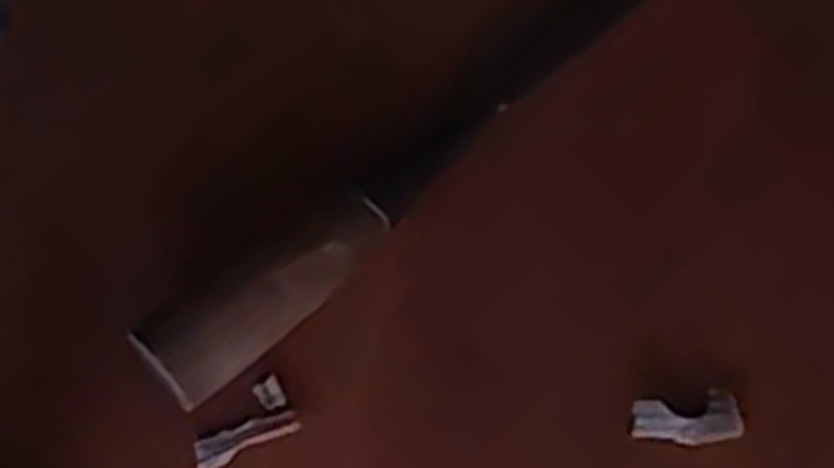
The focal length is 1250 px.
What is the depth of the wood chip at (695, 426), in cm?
46.5
